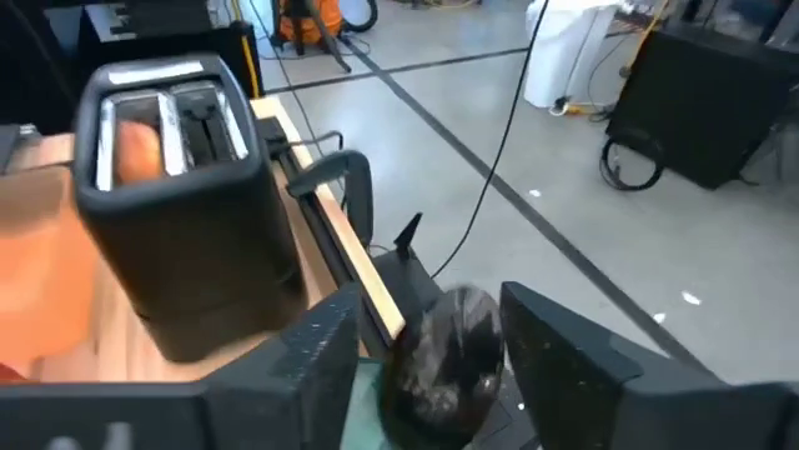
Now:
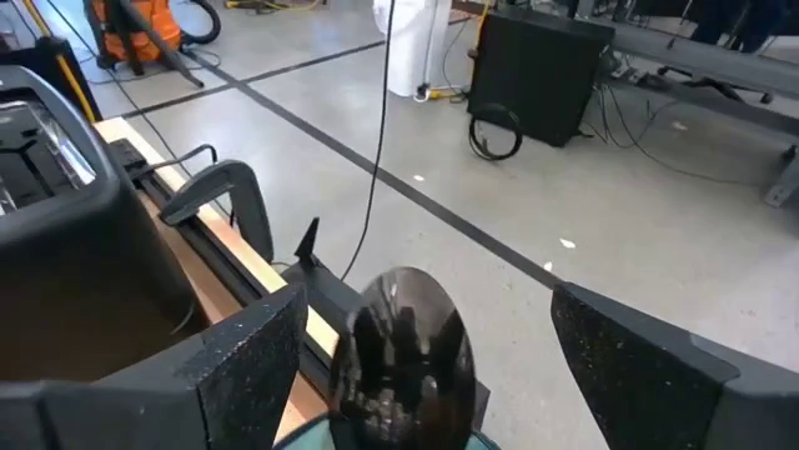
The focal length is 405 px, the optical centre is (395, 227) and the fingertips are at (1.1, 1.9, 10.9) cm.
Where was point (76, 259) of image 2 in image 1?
[221, 212]
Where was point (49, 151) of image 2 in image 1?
[220, 125]
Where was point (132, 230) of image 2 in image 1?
[262, 198]
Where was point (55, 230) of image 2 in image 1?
[210, 189]
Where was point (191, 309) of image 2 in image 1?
[292, 269]
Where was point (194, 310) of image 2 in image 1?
[294, 270]
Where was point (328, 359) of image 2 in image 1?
[389, 338]
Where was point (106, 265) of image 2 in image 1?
[239, 221]
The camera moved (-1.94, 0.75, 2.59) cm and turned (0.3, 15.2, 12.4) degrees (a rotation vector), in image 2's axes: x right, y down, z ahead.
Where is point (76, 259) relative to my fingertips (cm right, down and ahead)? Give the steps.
Match in image 1: (221, 212)
Lens distortion: small
With the camera's turn undone = (221, 212) rotated by (-0.3, -15.2, -12.4) degrees = (76, 269)
Disparity in y = 269 - 259 = 10 px
Pixels from centre = 269 - 227 = 42 px
Depth = (focal length * move down - pixels from centre * move ahead) / disparity = (405 * 0.75 - 42 * 2.59) / 10 = (303.75 - 108.78) / 10 = 194.97 / 10 = 19.5 cm
Right of the camera ≈ -15.5 cm
Down from the camera ≈ 1.6 cm
From the fingertips = (right, down, depth) - fingertips = (-15.5, 1.6, 19.5) - (1.1, 1.9, 10.9) = (-16.6, -0.3, 8.6) cm
Between the fingers? no
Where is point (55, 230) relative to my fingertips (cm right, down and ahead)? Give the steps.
Match in image 1: (210, 189)
Lens distortion: small
With the camera's turn undone = (210, 189) rotated by (-0.3, -15.2, -12.4) degrees = (54, 245)
Disparity in y = 245 - 230 = 15 px
Pixels from centre = 245 - 227 = 18 px
Depth = (focal length * move down - pixels from centre * move ahead) / disparity = (405 * 0.75 - 18 * 2.59) / 15 = (303.75 - 46.62) / 15 = 257.13 / 15 = 17.1 cm
Right of the camera = (x - centre x) * depth / focal length = (55 - 395) * 17.1 / 405 = -14.4 cm
Down from the camera = (y - centre y) * depth / focal length = (230 - 227) * 17.1 / 405 = 0.1 cm
From the fingertips = (right, down, depth) - fingertips = (-14.4, 0.1, 17.1) - (1.1, 1.9, 10.9) = (-15.5, -1.8, 6.2) cm
Between the fingers? no
